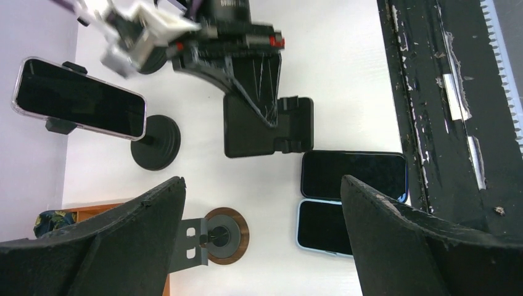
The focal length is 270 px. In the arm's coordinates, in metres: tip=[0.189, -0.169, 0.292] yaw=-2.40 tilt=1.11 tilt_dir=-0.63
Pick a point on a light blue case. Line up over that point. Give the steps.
Light blue case: pixel (306, 200)
Where the gripper would land: (330, 193)
Error right in the image ≈ -0.038 m
Error up in the image ≈ -0.010 m
Image right, in the arm's axes = (cos(yaw), sin(yaw)) = (cos(-2.40), sin(-2.40)) = (-0.737, -0.675)
Image up, in the arm's axes = (-sin(yaw), cos(yaw)) = (0.675, -0.737)
Move = error right * image right + error up * image up = -0.038 * (-0.737, -0.675) + (-0.010) * (0.675, -0.737) = (0.021, 0.033) m
Target = tip + move = (0.189, -0.169) + (0.021, 0.033) = (0.210, -0.136) m
Length of the move = sqrt(0.021^2 + 0.033^2) = 0.039 m
Lined up to begin with (within 0.02 m)? 0.039 >= 0.02, so no
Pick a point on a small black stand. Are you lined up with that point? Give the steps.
Small black stand: pixel (155, 150)
Where the gripper would land: (330, 193)
Error right in the image ≈ -0.327 m
Error up in the image ≈ 0.085 m
Image right, in the arm's axes = (cos(yaw), sin(yaw)) = (cos(-2.40), sin(-2.40)) = (-0.737, -0.675)
Image up, in the arm's axes = (-sin(yaw), cos(yaw)) = (0.675, -0.737)
Move = error right * image right + error up * image up = -0.327 * (-0.737, -0.675) + 0.085 * (0.675, -0.737) = (0.298, 0.158) m
Target = tip + move = (0.189, -0.169) + (0.298, 0.158) = (0.487, -0.011) m
Length of the move = sqrt(0.298^2 + 0.158^2) = 0.337 m
Lined up (within 0.02 m)? 0.337 >= 0.02, so no
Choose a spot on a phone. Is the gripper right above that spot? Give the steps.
Phone: pixel (60, 94)
Where the gripper would land: (330, 193)
Error right in the image ≈ -0.290 m
Error up in the image ≈ 0.119 m
Image right, in the arm's axes = (cos(yaw), sin(yaw)) = (cos(-2.40), sin(-2.40)) = (-0.737, -0.675)
Image up, in the arm's axes = (-sin(yaw), cos(yaw)) = (0.675, -0.737)
Move = error right * image right + error up * image up = -0.290 * (-0.737, -0.675) + 0.119 * (0.675, -0.737) = (0.294, 0.108) m
Target = tip + move = (0.189, -0.169) + (0.294, 0.108) = (0.483, -0.061) m
Length of the move = sqrt(0.294^2 + 0.108^2) = 0.313 m
Lined up (within 0.02 m)? 0.313 >= 0.02, so no
